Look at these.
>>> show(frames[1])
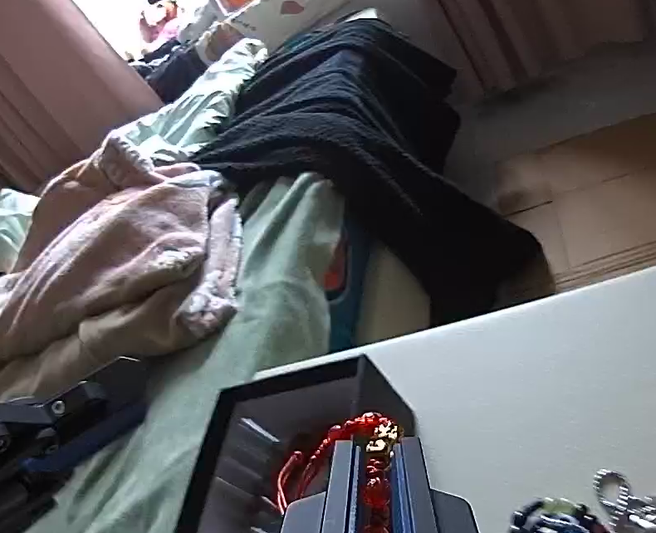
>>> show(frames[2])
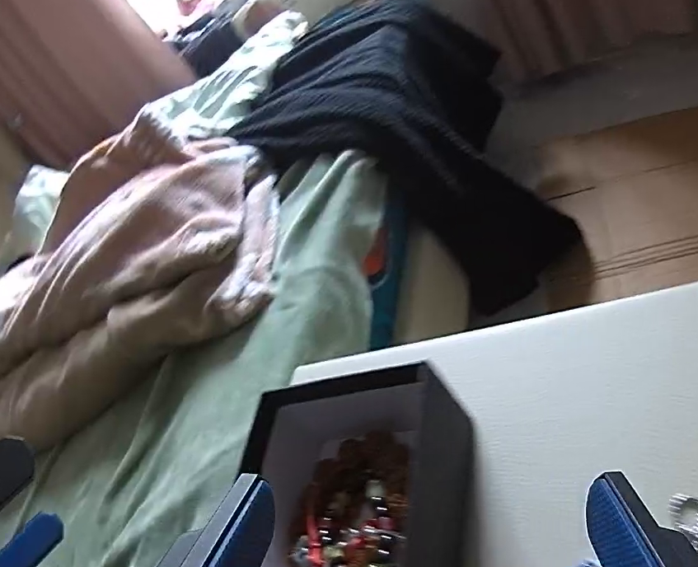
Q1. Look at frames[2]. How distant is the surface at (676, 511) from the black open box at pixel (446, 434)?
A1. about 0.109 metres

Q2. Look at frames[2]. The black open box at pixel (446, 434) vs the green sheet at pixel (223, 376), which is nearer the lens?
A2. the black open box

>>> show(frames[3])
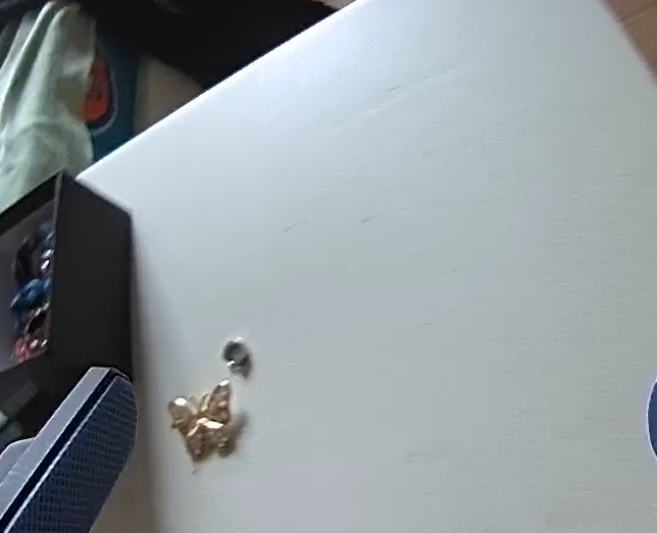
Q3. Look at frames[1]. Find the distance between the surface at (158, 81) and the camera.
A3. about 1.766 metres

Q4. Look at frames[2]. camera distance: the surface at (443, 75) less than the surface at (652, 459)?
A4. no

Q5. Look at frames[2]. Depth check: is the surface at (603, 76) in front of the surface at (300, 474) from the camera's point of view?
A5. no

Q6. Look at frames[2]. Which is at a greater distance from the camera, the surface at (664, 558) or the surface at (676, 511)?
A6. the surface at (676, 511)

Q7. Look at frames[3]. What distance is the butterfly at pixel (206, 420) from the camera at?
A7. about 0.286 metres

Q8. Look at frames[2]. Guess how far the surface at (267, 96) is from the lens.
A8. about 1.054 metres

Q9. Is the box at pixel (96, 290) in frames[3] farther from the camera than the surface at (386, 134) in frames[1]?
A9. no

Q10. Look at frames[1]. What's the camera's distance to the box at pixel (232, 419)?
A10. about 0.293 metres

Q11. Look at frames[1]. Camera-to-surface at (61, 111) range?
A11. about 1.791 metres

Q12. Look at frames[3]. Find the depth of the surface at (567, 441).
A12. about 0.199 metres

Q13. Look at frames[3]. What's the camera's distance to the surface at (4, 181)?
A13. about 0.529 metres

